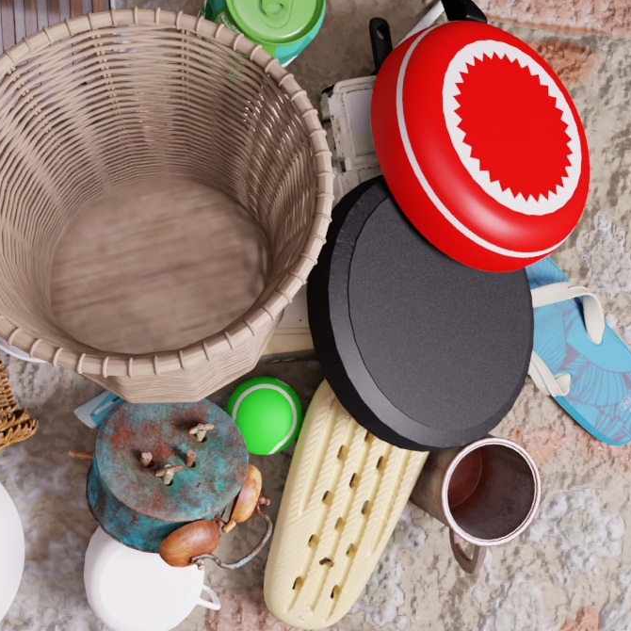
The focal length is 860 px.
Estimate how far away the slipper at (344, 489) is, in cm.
73.8
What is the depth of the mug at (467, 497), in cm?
75.3
